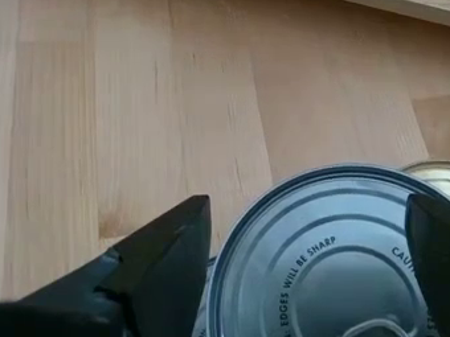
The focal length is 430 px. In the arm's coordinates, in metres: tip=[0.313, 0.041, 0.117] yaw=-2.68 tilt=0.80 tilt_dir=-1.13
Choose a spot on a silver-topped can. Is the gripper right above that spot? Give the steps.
Silver-topped can: at (342, 274)
Where the gripper would land: (298, 238)
Error right in the image ≈ 0.013 m
Error up in the image ≈ -0.011 m
Image right, in the arm's axes = (cos(yaw), sin(yaw)) = (cos(-2.68), sin(-2.68)) = (-0.895, -0.445)
Image up, in the arm's axes = (-sin(yaw), cos(yaw)) = (0.445, -0.895)
Move = error right × image right + error up × image up = 0.013 × (-0.895, -0.445) + (-0.011) × (0.445, -0.895) = (-0.017, 0.004) m
Target = tip + move = (0.313, 0.041) + (-0.017, 0.004) = (0.296, 0.045) m
Distance to move = √((-0.017)² + 0.004²) = 0.017 m
Lined up (within 0.02 m)? 0.017 < 0.02, so yes
